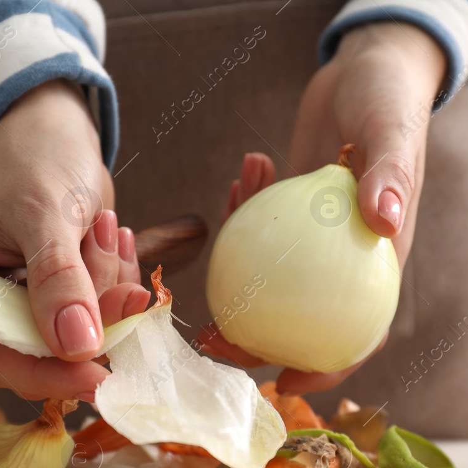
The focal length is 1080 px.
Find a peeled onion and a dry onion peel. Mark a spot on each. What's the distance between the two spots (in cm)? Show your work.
Peeled onion: pixel (304, 275), depth ≈ 40.8 cm
Dry onion peel: pixel (136, 363), depth ≈ 40.4 cm
Gap across the image ≈ 7.2 cm
Depth gap = 40.8 - 40.4 = 0.4 cm
Total distance = sqrt(gap across the image^2 + depth gap^2) = sqrt(7.2^2 + 0.4^2) = 7.2 cm
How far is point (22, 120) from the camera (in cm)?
47.4
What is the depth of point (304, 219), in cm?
41.1
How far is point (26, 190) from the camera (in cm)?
42.7
